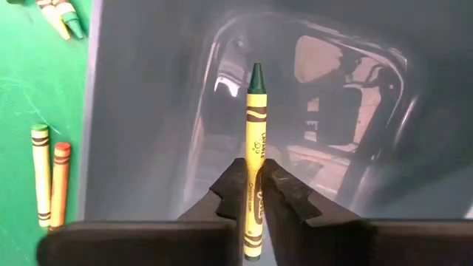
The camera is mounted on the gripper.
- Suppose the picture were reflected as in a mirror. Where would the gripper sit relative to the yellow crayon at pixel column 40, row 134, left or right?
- Left
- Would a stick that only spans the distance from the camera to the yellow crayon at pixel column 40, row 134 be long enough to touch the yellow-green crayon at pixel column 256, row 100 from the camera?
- Yes
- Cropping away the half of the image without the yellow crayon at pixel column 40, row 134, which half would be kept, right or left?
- Left
